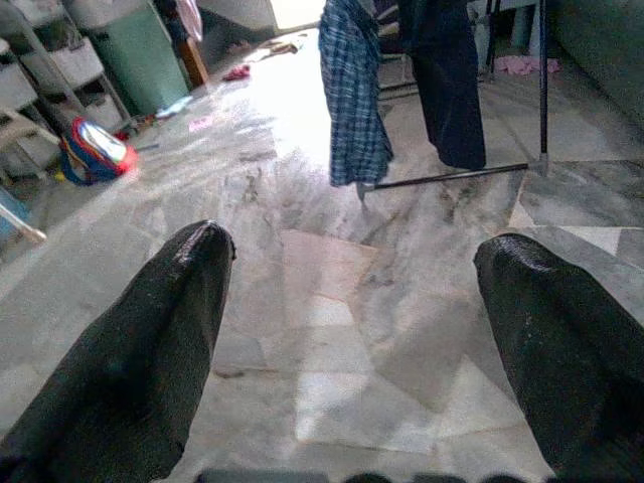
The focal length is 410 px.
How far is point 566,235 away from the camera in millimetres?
1036

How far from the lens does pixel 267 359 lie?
3.149 feet

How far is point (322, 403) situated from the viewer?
2.813ft

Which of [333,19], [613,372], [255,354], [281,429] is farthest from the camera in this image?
[255,354]

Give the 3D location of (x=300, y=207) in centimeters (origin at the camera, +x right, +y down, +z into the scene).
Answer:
(-8.5, -10.1, 137.9)

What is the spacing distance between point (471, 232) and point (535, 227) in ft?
0.533

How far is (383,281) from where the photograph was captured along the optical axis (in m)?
1.061

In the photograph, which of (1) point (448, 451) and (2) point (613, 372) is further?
(1) point (448, 451)

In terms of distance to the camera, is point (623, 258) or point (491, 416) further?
point (623, 258)

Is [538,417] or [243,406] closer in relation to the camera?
[538,417]

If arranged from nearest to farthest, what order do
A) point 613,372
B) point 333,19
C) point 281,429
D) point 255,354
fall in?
point 613,372 → point 333,19 → point 281,429 → point 255,354

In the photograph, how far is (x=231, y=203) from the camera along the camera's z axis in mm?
1498

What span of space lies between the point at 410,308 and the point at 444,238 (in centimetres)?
25.2

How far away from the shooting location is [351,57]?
2.276 feet

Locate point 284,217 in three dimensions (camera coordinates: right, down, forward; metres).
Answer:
(-0.137, -0.066, 1.361)

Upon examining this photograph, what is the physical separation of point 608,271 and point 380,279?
520 millimetres

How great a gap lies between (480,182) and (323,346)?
2.356ft

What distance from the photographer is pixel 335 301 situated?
1.045 m

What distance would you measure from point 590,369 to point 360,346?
2.961 ft

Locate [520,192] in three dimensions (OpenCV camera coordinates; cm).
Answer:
(57.3, -13.2, 119.5)

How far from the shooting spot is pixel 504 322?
0.091 m

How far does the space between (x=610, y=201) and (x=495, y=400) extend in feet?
2.200

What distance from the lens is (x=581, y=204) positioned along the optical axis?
1104 mm
